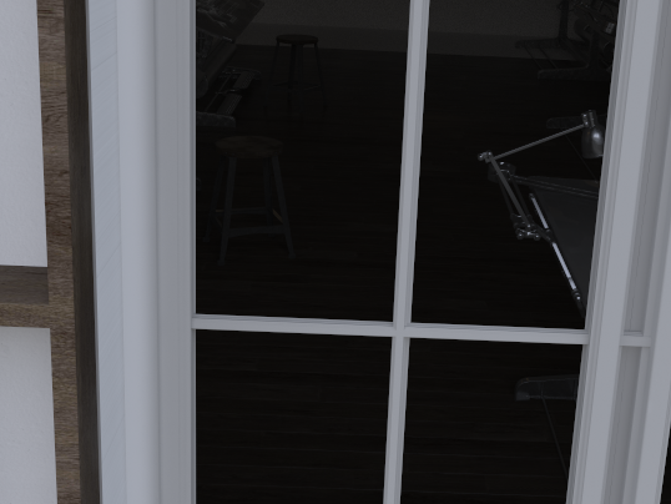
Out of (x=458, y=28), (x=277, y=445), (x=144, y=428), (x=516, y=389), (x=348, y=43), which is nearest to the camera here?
(x=144, y=428)

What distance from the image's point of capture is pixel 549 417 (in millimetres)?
3752

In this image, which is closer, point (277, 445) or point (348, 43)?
point (277, 445)

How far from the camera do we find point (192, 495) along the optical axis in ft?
5.37

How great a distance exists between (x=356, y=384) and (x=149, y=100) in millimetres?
2695

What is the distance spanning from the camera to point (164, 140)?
1427 millimetres

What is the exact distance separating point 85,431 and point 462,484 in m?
2.08

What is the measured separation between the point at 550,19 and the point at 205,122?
19.5ft

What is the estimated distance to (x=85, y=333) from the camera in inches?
57.1

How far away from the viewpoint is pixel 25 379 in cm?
157

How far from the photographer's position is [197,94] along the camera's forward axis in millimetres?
7623

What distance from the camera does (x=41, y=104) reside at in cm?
130

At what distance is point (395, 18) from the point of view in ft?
40.3

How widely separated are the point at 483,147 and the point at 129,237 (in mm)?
6037

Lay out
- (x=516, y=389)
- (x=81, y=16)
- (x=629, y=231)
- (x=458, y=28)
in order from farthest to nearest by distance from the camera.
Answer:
1. (x=458, y=28)
2. (x=516, y=389)
3. (x=629, y=231)
4. (x=81, y=16)

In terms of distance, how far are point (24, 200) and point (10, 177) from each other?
0.11ft

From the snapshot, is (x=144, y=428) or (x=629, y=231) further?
(x=144, y=428)

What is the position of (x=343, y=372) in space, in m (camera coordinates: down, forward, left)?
(0.44, 4.07, -0.03)

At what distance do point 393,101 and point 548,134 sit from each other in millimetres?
1396

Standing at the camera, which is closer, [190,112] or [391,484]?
[190,112]

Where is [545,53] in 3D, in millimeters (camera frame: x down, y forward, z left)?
(-2051, 11203, -2168)

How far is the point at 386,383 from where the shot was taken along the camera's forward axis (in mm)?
4003

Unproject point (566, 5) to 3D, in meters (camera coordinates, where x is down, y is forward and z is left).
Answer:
(-2.57, 11.28, -2.41)
